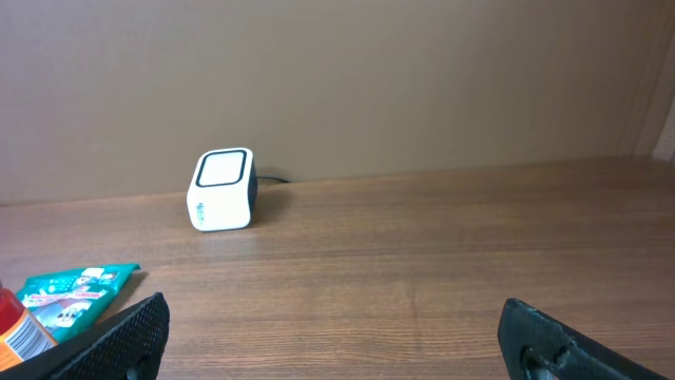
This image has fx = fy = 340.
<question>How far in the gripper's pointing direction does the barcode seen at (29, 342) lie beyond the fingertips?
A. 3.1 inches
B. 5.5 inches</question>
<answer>A. 3.1 inches</answer>
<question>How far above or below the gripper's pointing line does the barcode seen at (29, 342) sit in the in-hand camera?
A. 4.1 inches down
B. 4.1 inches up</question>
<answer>A. 4.1 inches down</answer>
